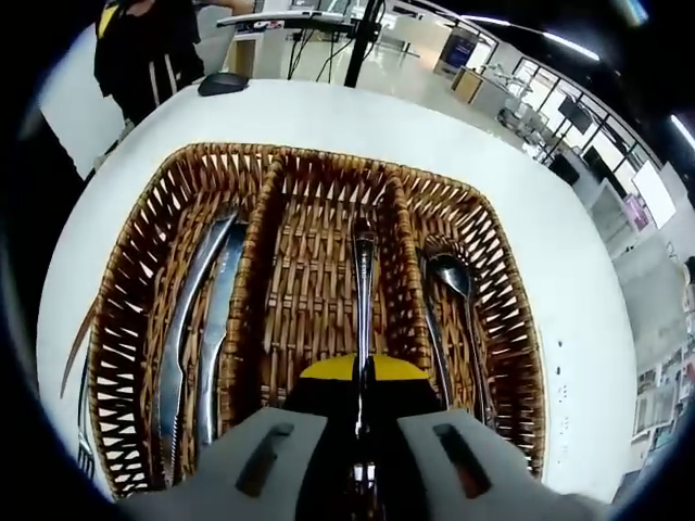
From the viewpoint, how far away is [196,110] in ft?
0.771

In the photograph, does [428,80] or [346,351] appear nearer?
[346,351]

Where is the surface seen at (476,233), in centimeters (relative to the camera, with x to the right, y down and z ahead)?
(9.8, -1.6, 17.7)

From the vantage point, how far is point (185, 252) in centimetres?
12.9

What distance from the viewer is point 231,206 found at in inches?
6.17

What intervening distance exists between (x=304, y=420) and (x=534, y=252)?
12.24 inches

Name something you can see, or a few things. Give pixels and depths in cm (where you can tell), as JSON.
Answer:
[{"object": "brown wicker tray", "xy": [272, 174], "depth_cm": 12.6}, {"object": "slim steel utensil", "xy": [364, 315]}]

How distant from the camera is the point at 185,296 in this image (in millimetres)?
112

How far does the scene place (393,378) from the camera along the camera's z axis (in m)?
0.085

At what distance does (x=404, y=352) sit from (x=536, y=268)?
22.7 cm

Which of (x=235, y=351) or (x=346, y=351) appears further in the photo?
(x=346, y=351)

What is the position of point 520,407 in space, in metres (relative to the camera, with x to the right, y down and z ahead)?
(0.107, 0.103, 0.098)

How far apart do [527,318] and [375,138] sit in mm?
260

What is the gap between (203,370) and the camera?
0.310 ft

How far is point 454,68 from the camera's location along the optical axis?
164.31 inches

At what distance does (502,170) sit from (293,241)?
0.373 m

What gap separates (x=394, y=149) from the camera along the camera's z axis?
26.4cm

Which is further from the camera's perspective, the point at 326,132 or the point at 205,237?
the point at 326,132
